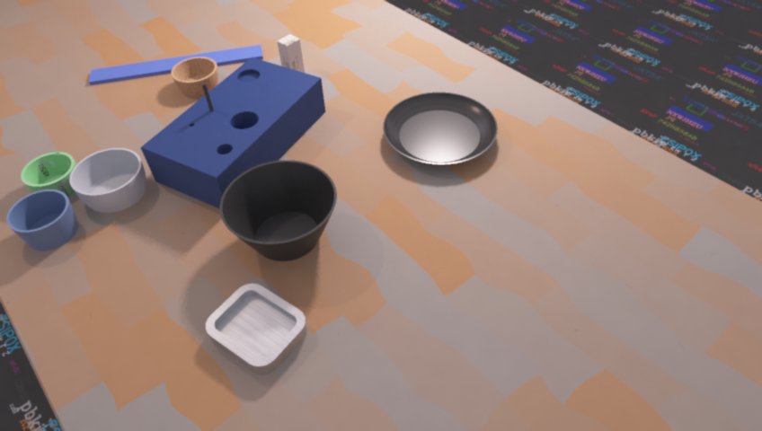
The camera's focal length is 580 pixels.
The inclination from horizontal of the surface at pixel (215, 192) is 90 deg.
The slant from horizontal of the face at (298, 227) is 0 deg.
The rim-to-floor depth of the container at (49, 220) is 3 cm.
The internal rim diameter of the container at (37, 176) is 5 cm.
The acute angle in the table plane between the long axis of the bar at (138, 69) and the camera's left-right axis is 13 deg.
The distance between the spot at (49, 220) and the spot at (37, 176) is 7 cm.
